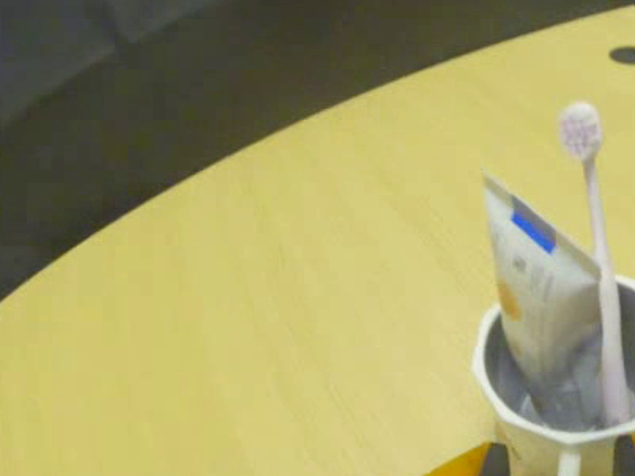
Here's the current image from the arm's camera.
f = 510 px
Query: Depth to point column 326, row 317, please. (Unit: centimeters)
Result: 29.9 centimeters.
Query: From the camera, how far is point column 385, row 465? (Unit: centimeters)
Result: 21.8 centimeters.
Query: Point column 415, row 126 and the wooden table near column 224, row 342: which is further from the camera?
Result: Point column 415, row 126.
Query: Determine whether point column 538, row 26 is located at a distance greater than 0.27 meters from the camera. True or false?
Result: True.
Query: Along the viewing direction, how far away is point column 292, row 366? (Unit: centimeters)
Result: 28.4 centimeters.
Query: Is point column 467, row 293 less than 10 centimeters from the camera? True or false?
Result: False.
